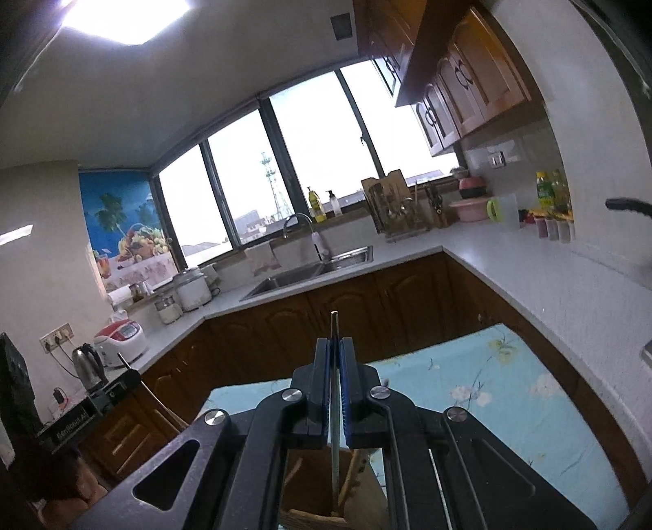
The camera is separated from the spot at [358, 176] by 1.63 metres.
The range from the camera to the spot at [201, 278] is 1.65 metres.
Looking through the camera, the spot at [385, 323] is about 1.18 metres away.
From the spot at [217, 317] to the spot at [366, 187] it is 1.17 metres.
